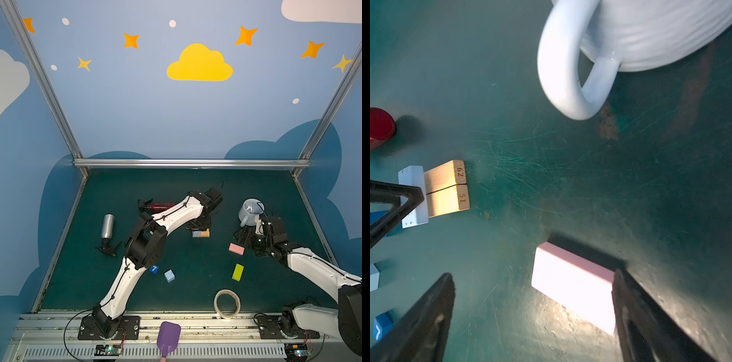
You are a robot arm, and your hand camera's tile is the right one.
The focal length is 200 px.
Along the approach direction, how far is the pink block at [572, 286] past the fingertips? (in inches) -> About 1.0 in.
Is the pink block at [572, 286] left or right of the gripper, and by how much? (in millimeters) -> Right by 32 mm.
